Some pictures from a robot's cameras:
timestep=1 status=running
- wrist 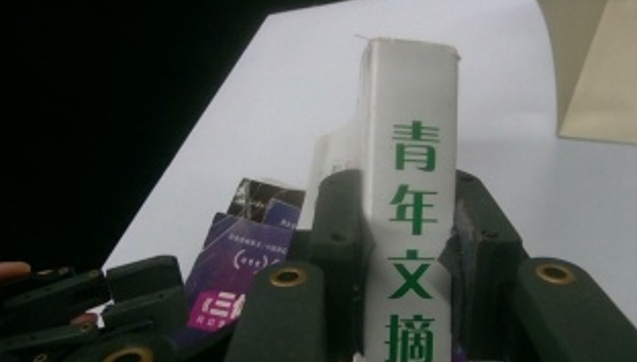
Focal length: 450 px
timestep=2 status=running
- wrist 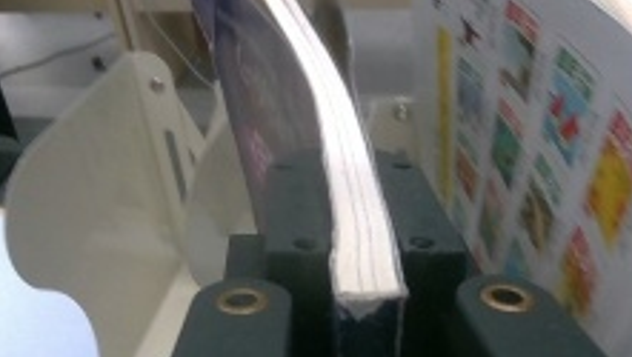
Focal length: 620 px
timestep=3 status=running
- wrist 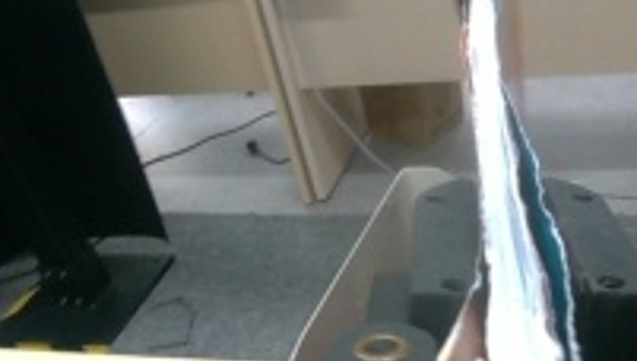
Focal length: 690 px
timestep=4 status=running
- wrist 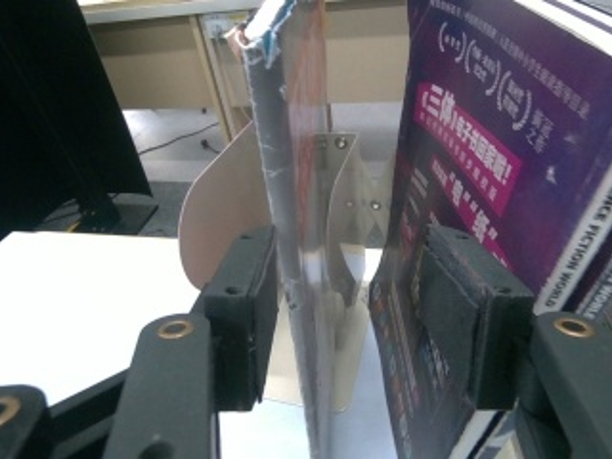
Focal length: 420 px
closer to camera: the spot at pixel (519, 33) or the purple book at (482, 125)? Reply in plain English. For the spot at pixel (519, 33) versus the purple book at (482, 125), closer to the camera is the spot at pixel (519, 33).
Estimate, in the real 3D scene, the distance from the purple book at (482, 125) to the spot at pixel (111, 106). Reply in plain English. The direct distance between the purple book at (482, 125) and the spot at pixel (111, 106) works out to 144.0 cm.
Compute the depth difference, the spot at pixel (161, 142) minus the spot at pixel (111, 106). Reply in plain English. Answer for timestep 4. From the viewpoint, the spot at pixel (161, 142) is farther than the spot at pixel (111, 106) by approximately 86.7 cm.
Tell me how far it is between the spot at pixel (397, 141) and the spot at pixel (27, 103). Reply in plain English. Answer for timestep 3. Going straight from the spot at pixel (397, 141) to the spot at pixel (27, 103) covers 94.9 cm.
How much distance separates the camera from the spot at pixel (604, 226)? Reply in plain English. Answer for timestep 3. Looking through the camera, the spot at pixel (604, 226) is about 8.7 cm away.
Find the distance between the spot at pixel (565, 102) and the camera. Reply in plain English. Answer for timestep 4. Measured from the camera, the spot at pixel (565, 102) is 10.7 cm away.
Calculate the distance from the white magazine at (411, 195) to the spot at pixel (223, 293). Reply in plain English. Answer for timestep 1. As the crow flies, the white magazine at (411, 195) to the spot at pixel (223, 293) is 25.5 cm.
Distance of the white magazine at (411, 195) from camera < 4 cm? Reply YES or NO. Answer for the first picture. NO
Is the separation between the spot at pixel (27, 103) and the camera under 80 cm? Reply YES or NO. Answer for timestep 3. NO
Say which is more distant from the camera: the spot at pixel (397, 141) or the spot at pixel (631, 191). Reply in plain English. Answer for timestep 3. In terms of distance to the camera, between the spot at pixel (397, 141) and the spot at pixel (631, 191) the larger belongs to the spot at pixel (397, 141).
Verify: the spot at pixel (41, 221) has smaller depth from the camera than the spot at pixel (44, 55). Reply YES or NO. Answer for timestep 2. YES
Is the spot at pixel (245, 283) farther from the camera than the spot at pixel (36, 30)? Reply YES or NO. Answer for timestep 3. YES
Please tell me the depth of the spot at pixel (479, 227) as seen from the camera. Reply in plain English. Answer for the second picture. The spot at pixel (479, 227) is at a depth of 26.1 cm.
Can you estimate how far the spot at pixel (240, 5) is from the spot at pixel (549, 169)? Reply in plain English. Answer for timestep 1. From the spot at pixel (549, 169) to the spot at pixel (240, 5) it is 142.8 cm.
